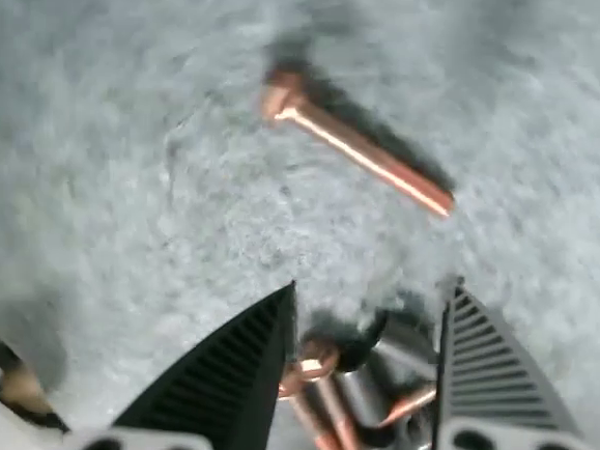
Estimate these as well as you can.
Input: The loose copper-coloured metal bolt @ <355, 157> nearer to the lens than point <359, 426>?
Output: yes
